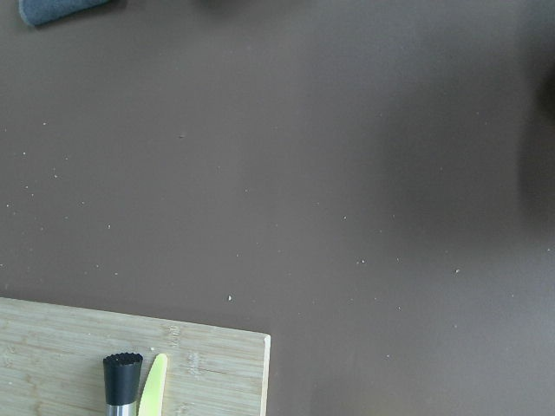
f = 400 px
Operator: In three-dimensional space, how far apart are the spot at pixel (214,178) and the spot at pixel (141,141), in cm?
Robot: 8.7 cm
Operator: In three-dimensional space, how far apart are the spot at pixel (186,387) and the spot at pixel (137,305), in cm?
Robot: 9.1 cm
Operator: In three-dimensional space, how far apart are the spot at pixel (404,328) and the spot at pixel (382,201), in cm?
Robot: 10.5 cm
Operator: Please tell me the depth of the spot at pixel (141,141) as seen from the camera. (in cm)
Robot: 39.7 cm
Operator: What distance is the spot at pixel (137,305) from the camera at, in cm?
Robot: 38.4 cm
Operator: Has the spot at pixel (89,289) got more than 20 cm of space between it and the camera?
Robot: Yep
